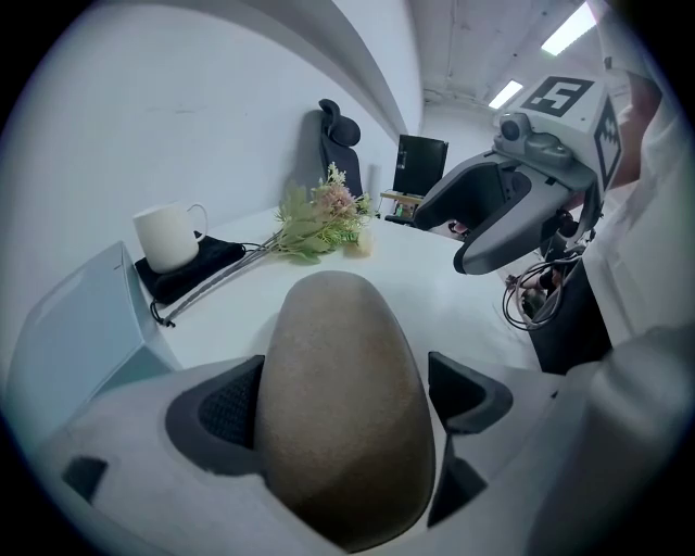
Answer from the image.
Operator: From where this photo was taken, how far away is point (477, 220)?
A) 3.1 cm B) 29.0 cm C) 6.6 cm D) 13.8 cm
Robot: D
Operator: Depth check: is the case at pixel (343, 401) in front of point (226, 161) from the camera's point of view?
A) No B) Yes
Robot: B
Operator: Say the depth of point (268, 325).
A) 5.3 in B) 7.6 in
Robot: A
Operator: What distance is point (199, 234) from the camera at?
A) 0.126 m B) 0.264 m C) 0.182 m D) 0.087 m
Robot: B
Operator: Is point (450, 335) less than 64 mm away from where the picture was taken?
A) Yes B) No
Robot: B
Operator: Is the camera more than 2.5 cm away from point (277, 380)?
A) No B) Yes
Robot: B
